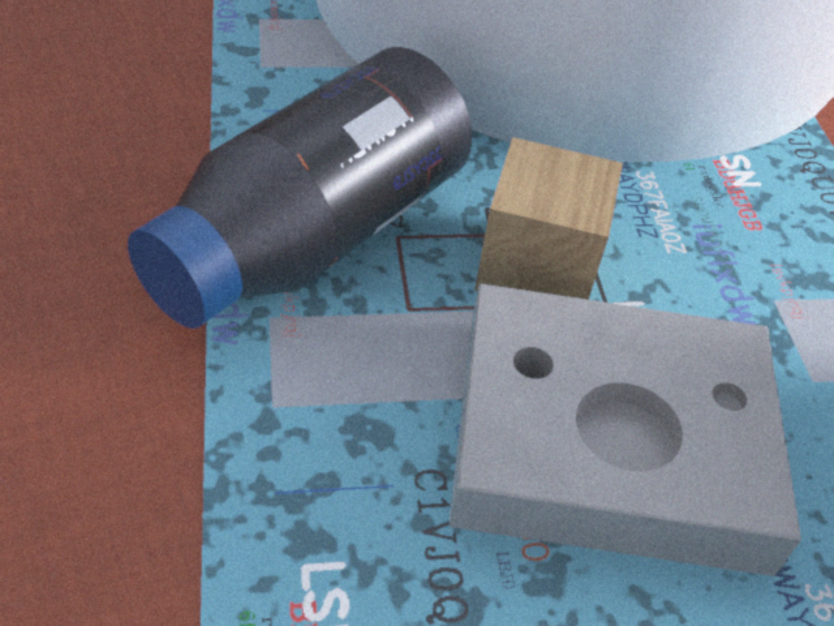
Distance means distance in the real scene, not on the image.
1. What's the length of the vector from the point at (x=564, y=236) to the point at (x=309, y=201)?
7.1 cm
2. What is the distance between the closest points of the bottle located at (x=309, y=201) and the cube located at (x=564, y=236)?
1.3 cm
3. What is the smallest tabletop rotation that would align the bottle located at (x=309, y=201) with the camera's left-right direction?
50 deg
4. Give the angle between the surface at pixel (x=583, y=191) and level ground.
0 deg
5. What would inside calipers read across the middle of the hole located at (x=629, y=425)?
2.7 cm
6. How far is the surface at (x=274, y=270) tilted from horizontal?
88 deg
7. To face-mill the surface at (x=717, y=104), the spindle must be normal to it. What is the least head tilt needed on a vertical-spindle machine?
79 deg
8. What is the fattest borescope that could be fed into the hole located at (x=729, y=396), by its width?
0.9 cm
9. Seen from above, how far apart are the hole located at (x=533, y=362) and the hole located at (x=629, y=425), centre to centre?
2.9 cm
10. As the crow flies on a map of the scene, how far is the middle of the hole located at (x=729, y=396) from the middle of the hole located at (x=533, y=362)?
5.1 cm
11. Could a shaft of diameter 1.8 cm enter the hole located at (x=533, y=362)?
No
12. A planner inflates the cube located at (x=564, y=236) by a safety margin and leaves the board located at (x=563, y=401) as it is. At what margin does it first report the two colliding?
1.0 cm
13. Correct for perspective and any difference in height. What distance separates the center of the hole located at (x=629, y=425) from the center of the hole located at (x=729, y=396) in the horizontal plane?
3.0 cm
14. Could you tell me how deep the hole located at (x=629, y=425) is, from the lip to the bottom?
0.8 cm
